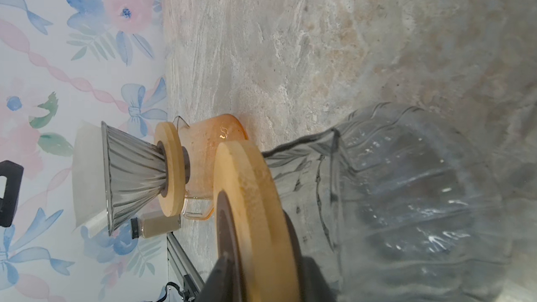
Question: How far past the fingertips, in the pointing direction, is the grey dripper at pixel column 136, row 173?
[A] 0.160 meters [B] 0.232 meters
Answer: A

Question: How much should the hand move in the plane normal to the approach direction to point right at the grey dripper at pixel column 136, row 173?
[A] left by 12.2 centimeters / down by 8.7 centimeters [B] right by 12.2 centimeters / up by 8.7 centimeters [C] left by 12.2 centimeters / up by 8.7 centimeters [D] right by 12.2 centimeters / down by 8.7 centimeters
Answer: A

